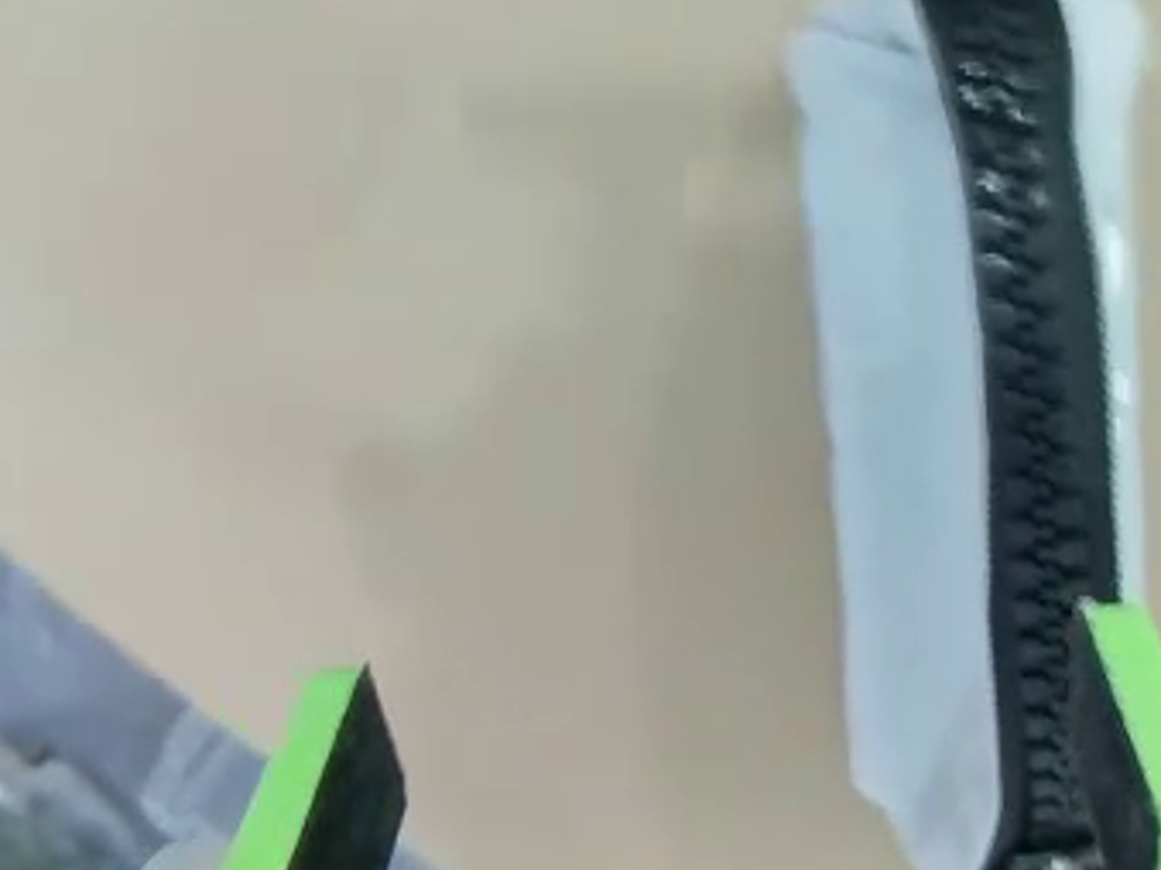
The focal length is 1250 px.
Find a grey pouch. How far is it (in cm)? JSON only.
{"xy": [967, 80], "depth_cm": 22.0}
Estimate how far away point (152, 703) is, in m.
1.354
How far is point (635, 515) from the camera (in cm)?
32.0
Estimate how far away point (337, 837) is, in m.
0.124
